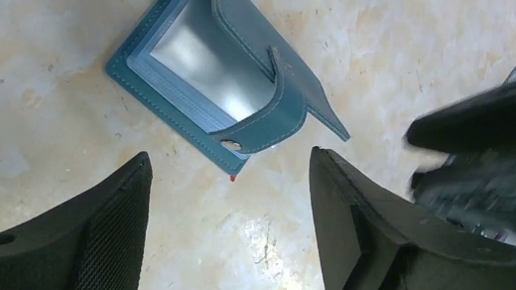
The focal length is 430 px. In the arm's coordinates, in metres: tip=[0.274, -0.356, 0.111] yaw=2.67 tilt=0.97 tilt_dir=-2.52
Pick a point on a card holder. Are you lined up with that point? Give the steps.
Card holder: at (226, 78)
Spot straight below the gripper: (137, 133)
Gap right in the picture: about 0.029 m
Gap up in the picture: about 0.029 m
Picture right, in the arm's axes = (cos(yaw), sin(yaw)) = (cos(2.67), sin(2.67)) = (-0.891, 0.454)
Picture up, in the arm's axes = (-sin(yaw), cos(yaw)) = (-0.454, -0.891)
Move = gap right * picture right + gap up * picture up = 0.029 * (-0.891, 0.454) + 0.029 * (-0.454, -0.891) = (-0.039, -0.013) m
New position = tip + move = (0.274, -0.356) + (-0.039, -0.013) = (0.235, -0.369) m
Distance to move = sqrt((-0.039)^2 + (-0.013)^2) = 0.041 m
Lined up (within 0.02 m)? 0.041 >= 0.02, so no
